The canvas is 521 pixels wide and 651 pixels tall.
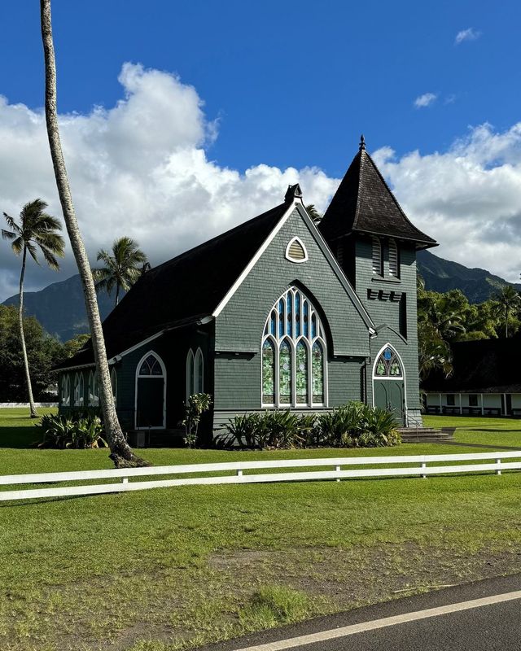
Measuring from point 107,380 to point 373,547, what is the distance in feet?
31.4

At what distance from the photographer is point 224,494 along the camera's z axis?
1308 cm

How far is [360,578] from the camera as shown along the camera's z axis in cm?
725

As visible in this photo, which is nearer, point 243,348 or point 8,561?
point 8,561

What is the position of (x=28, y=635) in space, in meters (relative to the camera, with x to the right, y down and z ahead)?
(-2.02, 2.70, 5.54)

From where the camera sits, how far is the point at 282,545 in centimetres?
890

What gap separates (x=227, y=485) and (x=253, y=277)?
39.7ft

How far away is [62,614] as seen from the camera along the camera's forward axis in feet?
19.9

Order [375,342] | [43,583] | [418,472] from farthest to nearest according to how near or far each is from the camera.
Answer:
[375,342]
[418,472]
[43,583]

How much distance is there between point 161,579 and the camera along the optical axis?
7223 mm

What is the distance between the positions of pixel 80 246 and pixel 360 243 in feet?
54.9

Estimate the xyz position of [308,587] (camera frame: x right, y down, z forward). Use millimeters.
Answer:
(526, 2854, 6922)

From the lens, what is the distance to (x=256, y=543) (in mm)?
8992

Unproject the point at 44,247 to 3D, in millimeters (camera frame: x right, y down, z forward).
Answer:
(-16620, -5978, 48969)

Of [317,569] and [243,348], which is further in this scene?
[243,348]

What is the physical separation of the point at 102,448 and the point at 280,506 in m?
12.6

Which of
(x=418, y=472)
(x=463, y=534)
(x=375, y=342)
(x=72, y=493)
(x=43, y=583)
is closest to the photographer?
(x=43, y=583)

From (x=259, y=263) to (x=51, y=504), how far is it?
14928mm

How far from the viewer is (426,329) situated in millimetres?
56000

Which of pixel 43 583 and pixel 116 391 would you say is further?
pixel 116 391

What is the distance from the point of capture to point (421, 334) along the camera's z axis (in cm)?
5347

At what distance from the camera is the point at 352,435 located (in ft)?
82.3

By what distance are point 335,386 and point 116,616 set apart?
20.9 metres
